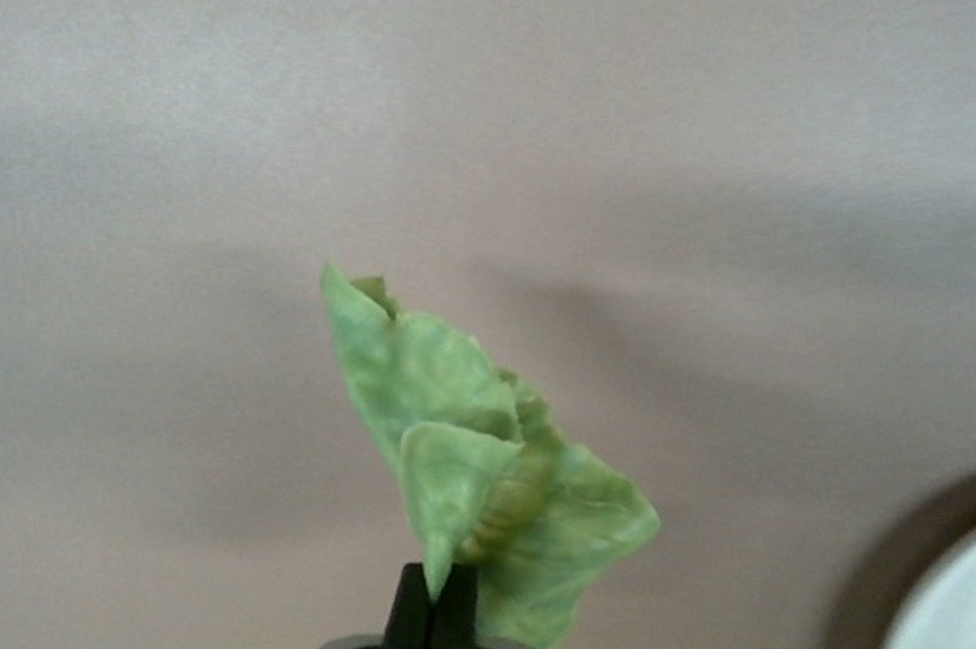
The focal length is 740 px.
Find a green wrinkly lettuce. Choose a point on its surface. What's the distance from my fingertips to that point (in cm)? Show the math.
Where the fingertips would meet: pixel (439, 629), depth ≈ 16.4 cm
Green wrinkly lettuce: pixel (507, 499), depth ≈ 16.0 cm
Forward = object depth − fingertip depth = 16.0 − 16.4 = -0.4 cm
Right of the fingertips ≈ 1.5 cm
Down from the fingertips ≈ -3.0 cm
Total distance = √(forward² + right² + down²) = √((-0.4)² + 1.5² + (-3.0)²) = 3.4 cm
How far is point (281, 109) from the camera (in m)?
0.281
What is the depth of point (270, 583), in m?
0.335
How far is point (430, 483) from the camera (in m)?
0.144
